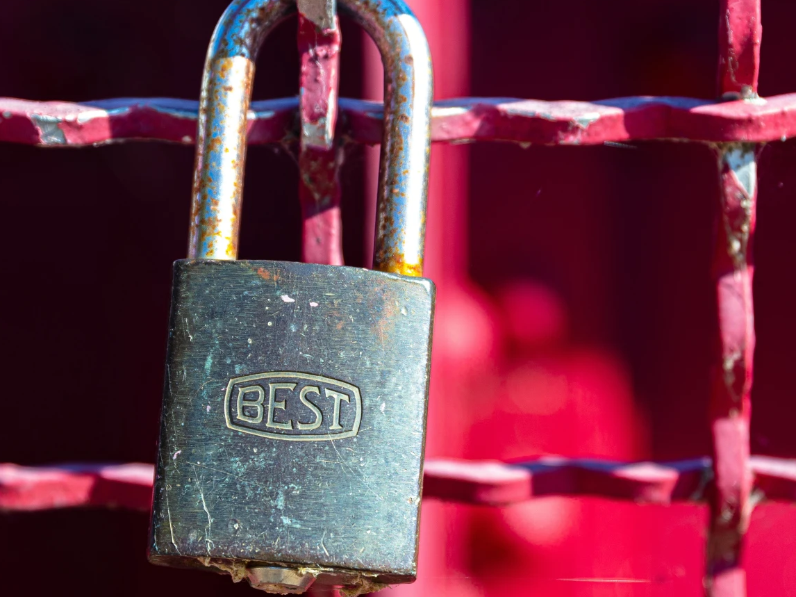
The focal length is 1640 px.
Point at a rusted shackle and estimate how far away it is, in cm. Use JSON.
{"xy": [237, 104], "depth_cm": 26.2}
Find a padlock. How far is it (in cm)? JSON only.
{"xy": [301, 345], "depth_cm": 25.3}
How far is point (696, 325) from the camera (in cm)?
33.7
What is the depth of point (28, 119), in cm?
28.4
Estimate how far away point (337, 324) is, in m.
0.25
